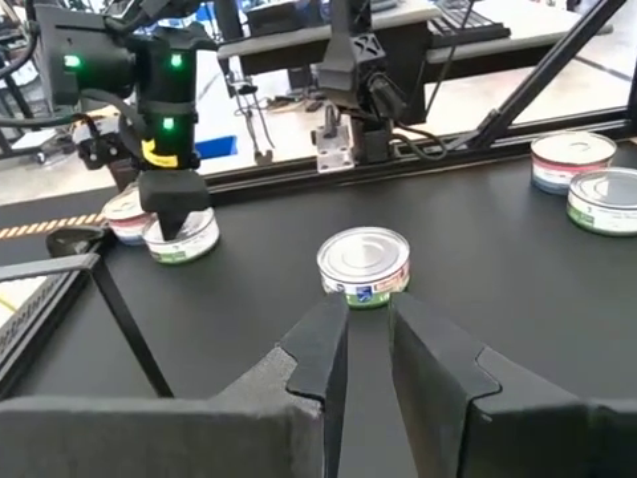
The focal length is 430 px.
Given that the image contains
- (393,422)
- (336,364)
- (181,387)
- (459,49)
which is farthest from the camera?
(459,49)

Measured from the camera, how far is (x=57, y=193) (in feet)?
10.370

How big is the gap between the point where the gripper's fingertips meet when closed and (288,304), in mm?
303

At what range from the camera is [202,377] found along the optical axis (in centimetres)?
35.0

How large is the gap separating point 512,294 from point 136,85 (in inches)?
15.48

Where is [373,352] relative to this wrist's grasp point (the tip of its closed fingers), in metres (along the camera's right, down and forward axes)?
(0.032, 0.070, 0.232)

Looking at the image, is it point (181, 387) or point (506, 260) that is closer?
point (181, 387)

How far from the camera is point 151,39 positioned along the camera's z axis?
0.388 meters

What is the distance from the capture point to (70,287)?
1.559ft

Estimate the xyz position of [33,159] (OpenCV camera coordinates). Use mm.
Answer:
(-2542, -705, 3856)

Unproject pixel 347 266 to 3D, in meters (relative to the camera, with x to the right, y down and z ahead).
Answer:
(0.026, 0.025, 0.392)

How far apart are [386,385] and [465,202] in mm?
271

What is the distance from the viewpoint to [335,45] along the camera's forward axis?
0.528 m

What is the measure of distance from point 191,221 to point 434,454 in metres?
0.469

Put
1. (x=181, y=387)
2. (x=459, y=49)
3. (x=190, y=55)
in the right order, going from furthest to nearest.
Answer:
(x=459, y=49) → (x=190, y=55) → (x=181, y=387)

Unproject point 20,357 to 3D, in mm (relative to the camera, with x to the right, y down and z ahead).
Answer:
(-271, 108, 391)

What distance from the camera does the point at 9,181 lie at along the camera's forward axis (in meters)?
3.522

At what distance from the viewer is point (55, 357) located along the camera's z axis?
1.307 feet

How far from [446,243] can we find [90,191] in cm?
319.5

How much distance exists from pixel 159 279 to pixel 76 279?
0.099 m

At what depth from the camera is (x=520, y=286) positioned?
1.228 ft

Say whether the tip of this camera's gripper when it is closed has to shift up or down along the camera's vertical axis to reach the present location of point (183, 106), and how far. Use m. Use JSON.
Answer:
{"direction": "up", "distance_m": 0.148}

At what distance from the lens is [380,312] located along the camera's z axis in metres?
0.377

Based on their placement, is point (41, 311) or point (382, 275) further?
point (41, 311)

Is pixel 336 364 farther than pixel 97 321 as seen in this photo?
No

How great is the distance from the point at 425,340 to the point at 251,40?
3.123 feet

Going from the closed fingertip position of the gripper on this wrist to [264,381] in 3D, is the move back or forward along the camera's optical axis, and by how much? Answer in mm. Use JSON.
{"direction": "back", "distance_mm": 47}
